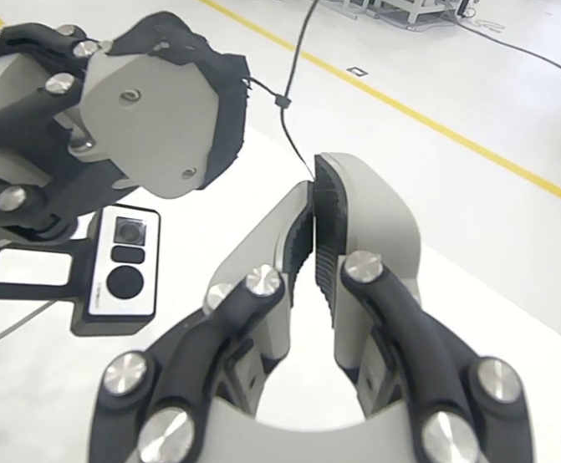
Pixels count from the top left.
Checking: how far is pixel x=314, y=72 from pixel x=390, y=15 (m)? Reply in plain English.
That's roughly 1.86 m.
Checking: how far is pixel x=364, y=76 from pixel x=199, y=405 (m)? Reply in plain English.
That's roughly 2.60 m.
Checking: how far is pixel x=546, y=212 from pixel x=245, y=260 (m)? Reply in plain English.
That's roughly 2.00 m.
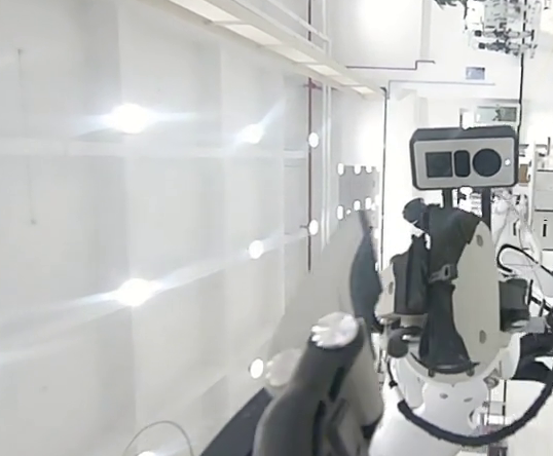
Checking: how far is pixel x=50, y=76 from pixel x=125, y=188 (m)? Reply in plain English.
That's roughly 1.28 m.
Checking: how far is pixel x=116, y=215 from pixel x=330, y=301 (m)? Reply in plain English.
That's roughly 6.41 m.
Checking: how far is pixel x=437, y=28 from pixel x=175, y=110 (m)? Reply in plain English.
That's roughly 3.71 m.
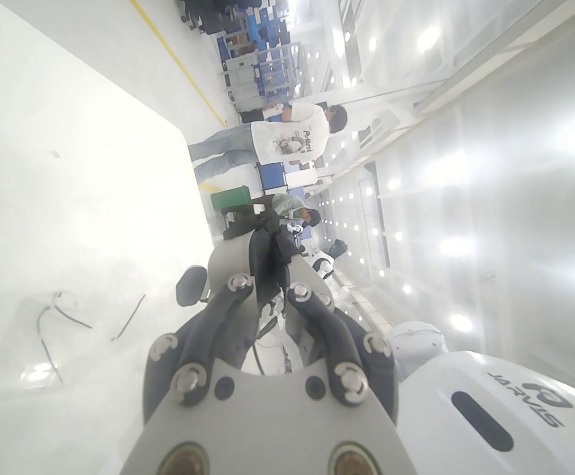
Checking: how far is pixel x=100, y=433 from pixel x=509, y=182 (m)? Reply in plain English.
That's roughly 4.29 m.
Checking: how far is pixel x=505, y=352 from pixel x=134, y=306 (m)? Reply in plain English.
That's roughly 4.95 m.
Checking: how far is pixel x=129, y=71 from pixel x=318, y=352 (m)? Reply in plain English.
That's roughly 2.27 m.
